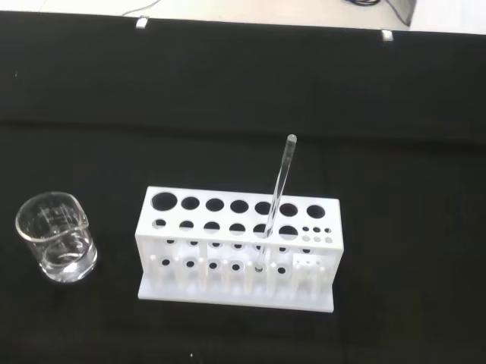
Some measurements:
Which is nearer to us in this shot, the white test tube rack @ column 200, row 236 or the rod @ column 291, row 143?

the rod

how wide would u say the white test tube rack @ column 200, row 236 is

roughly 13.2 centimetres

The rod @ column 291, row 143 to the white test tube rack @ column 200, row 236, how far?

roughly 17.5 centimetres

How much does the white test tube rack @ column 200, row 236 measure along its longest side?

roughly 22.6 centimetres

